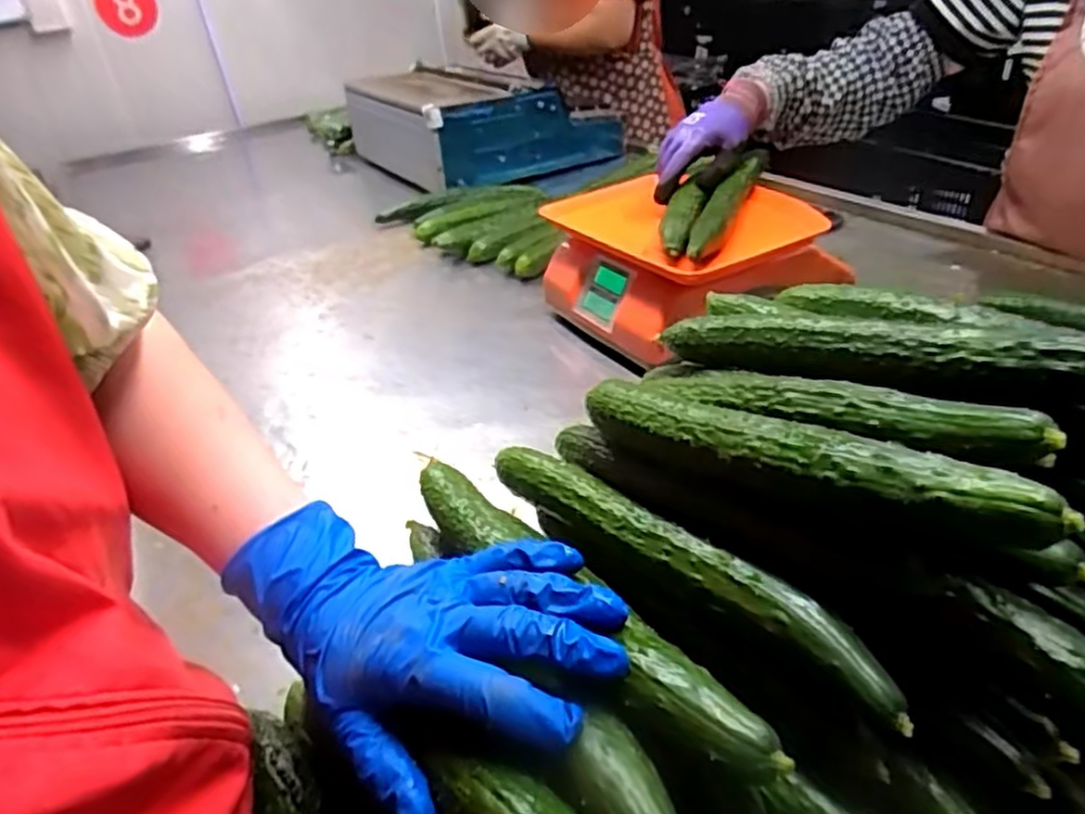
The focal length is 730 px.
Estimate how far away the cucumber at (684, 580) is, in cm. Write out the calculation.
Endpoints: (498, 454), (905, 699)
Real size ≈ 24.0 cm
Apparent size = √((905 − 498)² + (699 − 454)²) = 475 px
Depth = focal length × real size / apparent size = 730 × 24.0 / 475 = 36.9 cm
